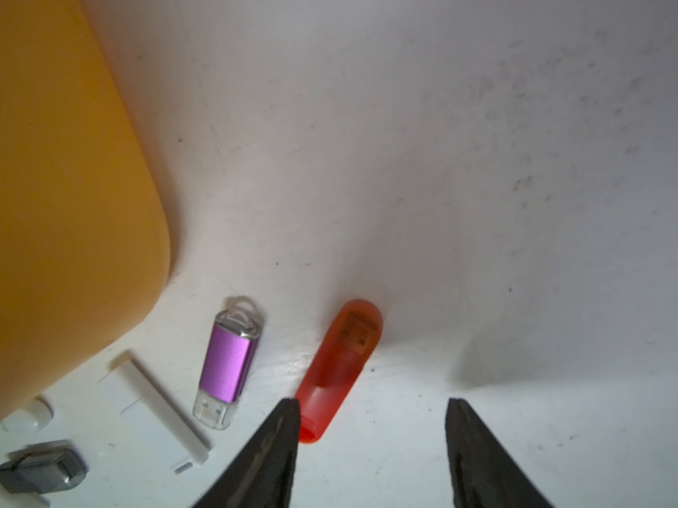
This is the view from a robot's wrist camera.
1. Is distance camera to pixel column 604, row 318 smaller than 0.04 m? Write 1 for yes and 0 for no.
0
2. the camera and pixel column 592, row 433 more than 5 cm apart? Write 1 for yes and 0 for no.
1
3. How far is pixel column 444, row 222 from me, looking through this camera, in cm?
roughly 8.7 cm
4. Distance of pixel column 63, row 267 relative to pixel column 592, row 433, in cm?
roughly 16.6 cm
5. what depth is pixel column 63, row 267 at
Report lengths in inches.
roughly 2.9 in
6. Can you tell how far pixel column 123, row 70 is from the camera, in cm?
roughly 9.6 cm
